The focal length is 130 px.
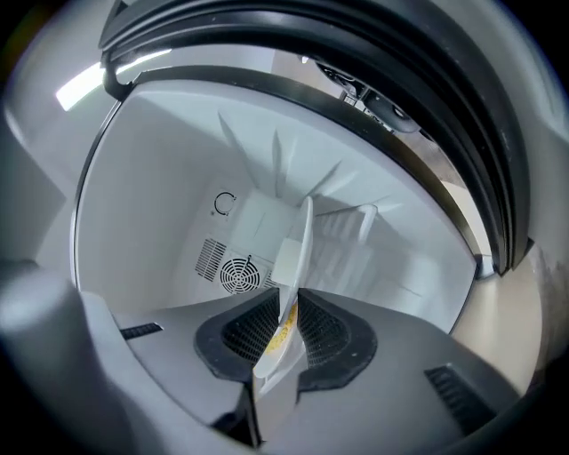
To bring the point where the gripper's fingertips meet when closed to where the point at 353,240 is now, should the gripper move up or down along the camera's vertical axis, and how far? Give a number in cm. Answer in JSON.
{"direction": "up", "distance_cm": 4.0}

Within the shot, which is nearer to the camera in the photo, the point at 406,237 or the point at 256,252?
the point at 406,237

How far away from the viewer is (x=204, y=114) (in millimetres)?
69

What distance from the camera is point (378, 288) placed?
0.692 ft

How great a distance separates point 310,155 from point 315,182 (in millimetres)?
34

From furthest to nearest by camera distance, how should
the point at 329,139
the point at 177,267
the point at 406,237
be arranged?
the point at 177,267
the point at 406,237
the point at 329,139

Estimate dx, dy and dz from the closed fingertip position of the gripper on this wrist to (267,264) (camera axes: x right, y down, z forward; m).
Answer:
(-0.030, 0.026, 0.153)

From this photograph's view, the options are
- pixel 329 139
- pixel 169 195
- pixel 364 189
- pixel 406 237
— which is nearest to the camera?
pixel 329 139

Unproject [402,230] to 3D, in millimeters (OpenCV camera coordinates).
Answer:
(110, 6, 104)

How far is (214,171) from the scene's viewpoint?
21.8 cm

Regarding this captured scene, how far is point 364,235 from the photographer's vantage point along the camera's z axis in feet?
0.310

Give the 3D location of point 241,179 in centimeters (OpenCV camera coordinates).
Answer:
(-7.4, -7.6, 21.0)

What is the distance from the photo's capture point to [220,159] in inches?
5.81

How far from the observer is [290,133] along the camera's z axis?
6.6cm

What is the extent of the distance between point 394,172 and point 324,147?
0.132 ft

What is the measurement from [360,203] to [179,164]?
0.742ft

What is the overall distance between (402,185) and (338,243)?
0.076m

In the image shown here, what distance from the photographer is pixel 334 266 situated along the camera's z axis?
0.367ft

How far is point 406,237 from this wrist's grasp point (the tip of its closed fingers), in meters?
0.139

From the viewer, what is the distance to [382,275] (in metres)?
0.214

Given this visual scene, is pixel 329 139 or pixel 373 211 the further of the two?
pixel 373 211

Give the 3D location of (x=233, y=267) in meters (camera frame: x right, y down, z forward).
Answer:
(-0.104, 0.086, 0.248)

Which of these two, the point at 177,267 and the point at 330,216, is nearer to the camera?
the point at 330,216

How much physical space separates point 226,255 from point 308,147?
0.250 m

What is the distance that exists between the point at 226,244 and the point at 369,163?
0.263 m

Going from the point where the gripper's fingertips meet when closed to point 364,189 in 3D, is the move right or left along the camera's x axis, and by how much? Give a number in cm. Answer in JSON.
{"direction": "right", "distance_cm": 6.1}

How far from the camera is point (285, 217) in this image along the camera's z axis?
258mm
